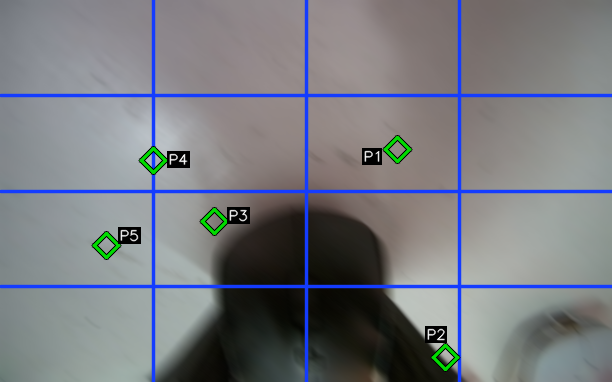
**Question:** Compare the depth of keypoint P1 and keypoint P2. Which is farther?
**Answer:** Keypoint P2.

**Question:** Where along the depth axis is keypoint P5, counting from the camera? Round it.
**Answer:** 3 in.

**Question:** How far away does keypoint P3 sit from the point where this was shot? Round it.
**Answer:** 3 in.

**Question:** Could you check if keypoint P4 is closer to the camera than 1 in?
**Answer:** No.

